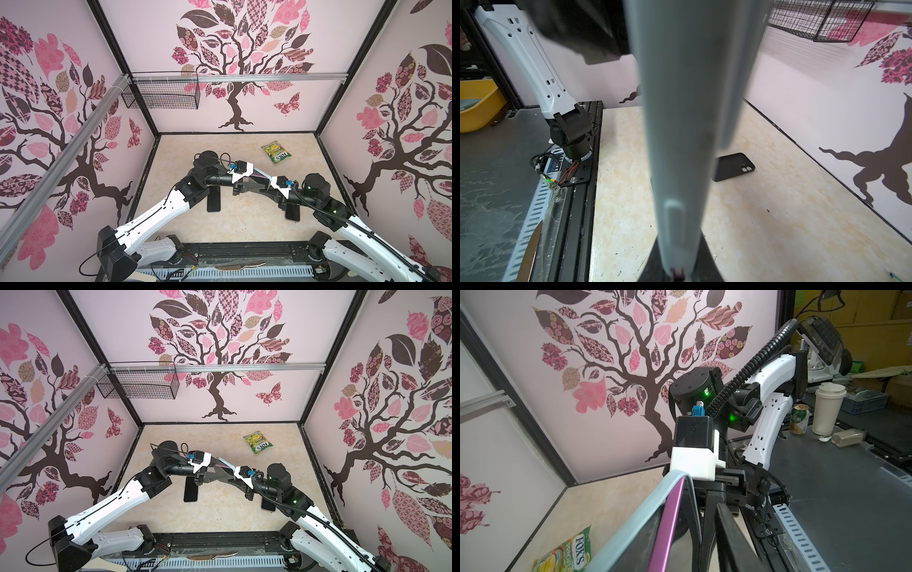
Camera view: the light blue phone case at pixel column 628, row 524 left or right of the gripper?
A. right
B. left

B.

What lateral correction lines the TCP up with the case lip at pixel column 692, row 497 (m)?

0.004 metres to the right

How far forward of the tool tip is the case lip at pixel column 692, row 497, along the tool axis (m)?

0.015 metres

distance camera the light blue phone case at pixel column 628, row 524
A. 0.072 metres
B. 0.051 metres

A.

